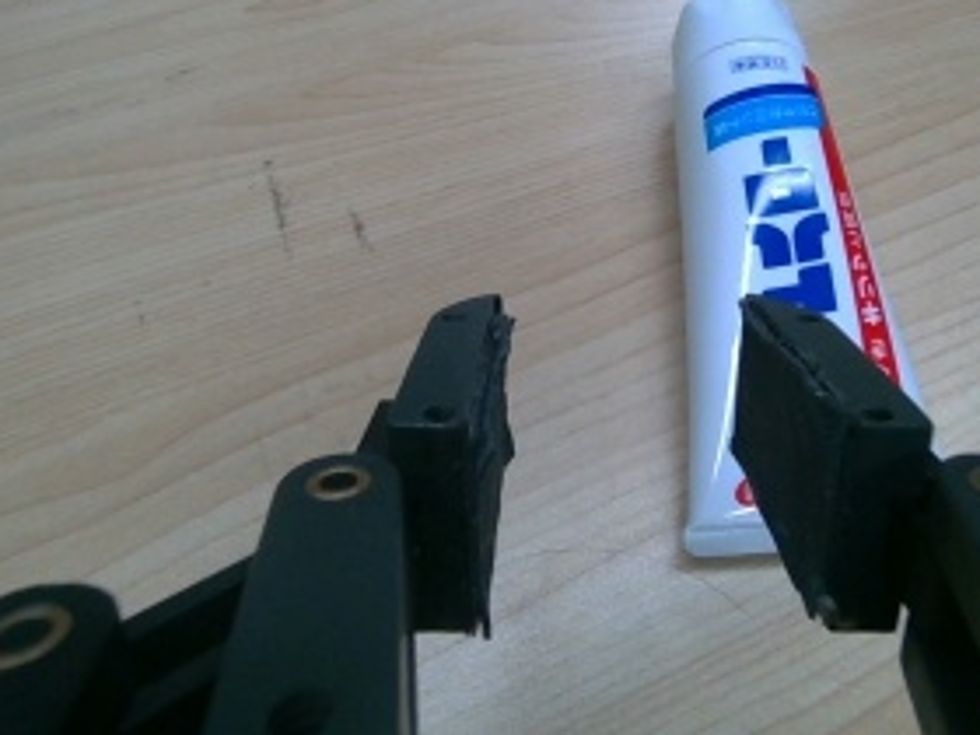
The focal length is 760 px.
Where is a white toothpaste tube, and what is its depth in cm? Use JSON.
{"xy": [771, 229], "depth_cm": 18.0}
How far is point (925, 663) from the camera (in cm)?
7.1
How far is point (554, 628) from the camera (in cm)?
16.0
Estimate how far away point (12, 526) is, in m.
0.175
